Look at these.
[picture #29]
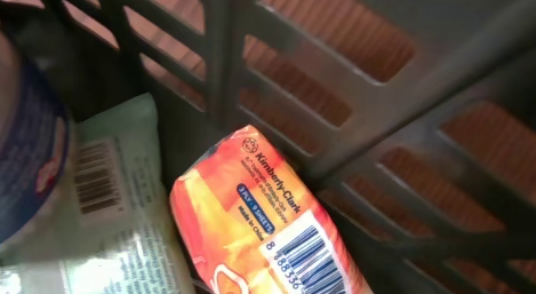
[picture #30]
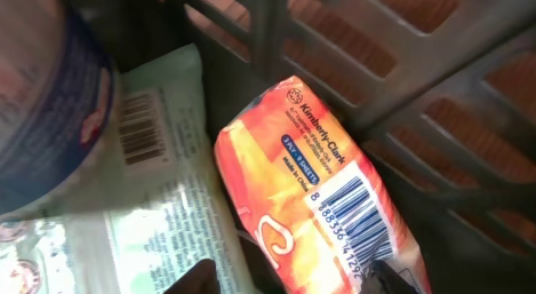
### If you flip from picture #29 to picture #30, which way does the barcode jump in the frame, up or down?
up

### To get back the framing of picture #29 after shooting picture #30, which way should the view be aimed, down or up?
up

